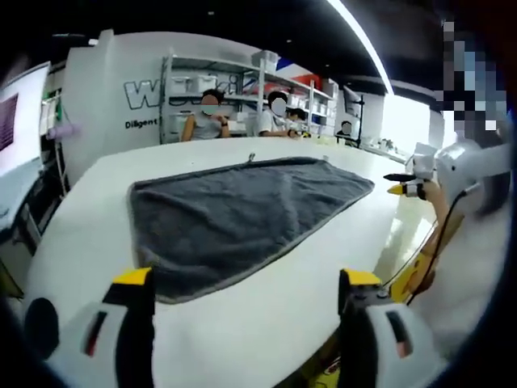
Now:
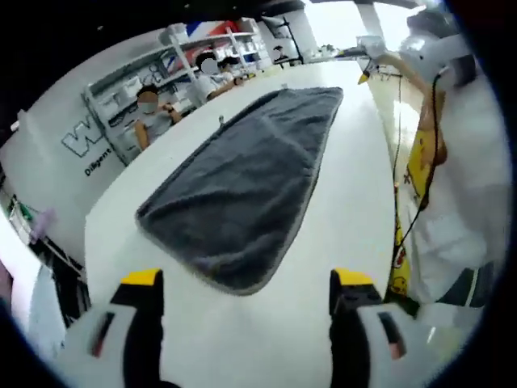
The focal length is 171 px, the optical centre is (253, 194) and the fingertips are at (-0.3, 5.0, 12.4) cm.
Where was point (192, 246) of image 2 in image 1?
[149, 237]
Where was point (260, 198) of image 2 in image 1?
[226, 238]
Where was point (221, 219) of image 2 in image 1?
[185, 233]
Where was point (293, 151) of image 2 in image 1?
[286, 217]
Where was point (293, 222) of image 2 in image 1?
[237, 273]
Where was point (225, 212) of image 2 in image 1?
[192, 230]
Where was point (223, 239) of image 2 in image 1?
[174, 249]
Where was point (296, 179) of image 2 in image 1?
[268, 241]
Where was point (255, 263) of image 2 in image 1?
[180, 282]
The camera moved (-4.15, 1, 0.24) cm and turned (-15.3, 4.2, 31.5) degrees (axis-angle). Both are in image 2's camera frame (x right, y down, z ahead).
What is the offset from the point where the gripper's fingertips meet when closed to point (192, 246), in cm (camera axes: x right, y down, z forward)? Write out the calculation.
Same point in image 1: (149, 237)
Lens distortion: too large to triangulate
Depth by eye: about 21.4 cm
Right of the camera: about -8.3 cm
Down from the camera: about 7.1 cm
From the fingertips = (right, down, depth) - fingertips = (-8.3, 7.1, 21.4) - (-0.3, 5.0, 12.4) = (-8.0, 2.1, 9.0) cm
Is that point where the fingertips would close? no
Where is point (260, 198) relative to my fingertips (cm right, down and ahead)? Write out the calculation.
Same point in image 1: (226, 238)
Lens distortion: small
Without the rotation = (226, 238) rotated by (15.3, -4.2, -31.5) degrees = (229, 204)
Shift in x = 229 - 260 = -31 px
Pixels from centre = 229 - 253 = -24 px
Depth = (focal length * move right - pixels from centre * move ahead) / shift = (171 * (-4.15) - (-24) * 0.24) / (-31) = (-709.65 - (-5.76)) / (-31) = -703.89 / (-31) = 22.7 cm
Right of the camera = (x - centre x) * depth / focal length = (260 - 253) * 22.7 / 171 = 0.9 cm
Down from the camera = (y - centre y) * depth / focal length = (198 - 194) * 22.7 / 171 = 0.5 cm
From the fingertips = (right, down, depth) - fingertips = (0.9, 0.5, 22.7) - (-0.3, 5.0, 12.4) = (1.2, -4.5, 10.3) cm
Is that point where the fingertips would close? no
